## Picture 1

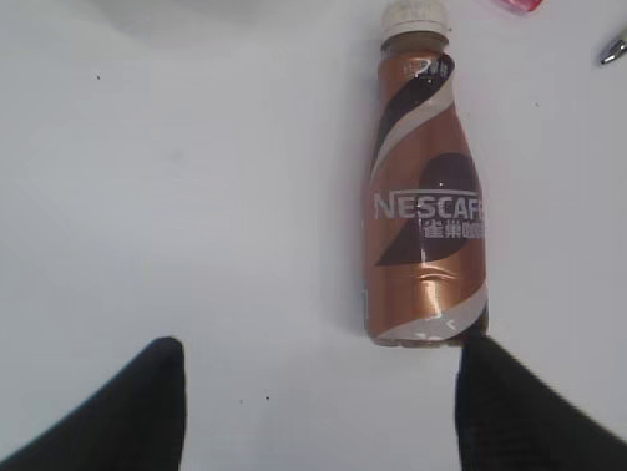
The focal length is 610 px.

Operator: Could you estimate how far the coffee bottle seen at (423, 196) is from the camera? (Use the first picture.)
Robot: 10.6 in
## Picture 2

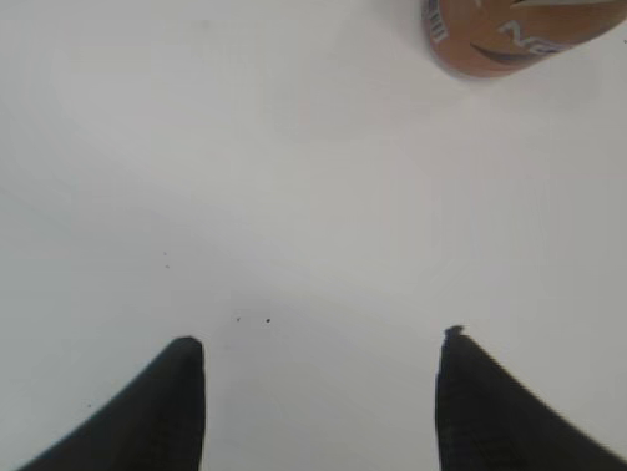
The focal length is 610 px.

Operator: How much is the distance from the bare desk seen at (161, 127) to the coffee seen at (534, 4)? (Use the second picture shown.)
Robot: 5.8 in
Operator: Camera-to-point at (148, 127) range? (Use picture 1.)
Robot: 12.0 in
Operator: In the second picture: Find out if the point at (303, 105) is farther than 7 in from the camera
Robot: Yes
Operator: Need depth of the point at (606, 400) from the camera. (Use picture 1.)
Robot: 13.3 in
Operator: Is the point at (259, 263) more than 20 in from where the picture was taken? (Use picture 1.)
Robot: No
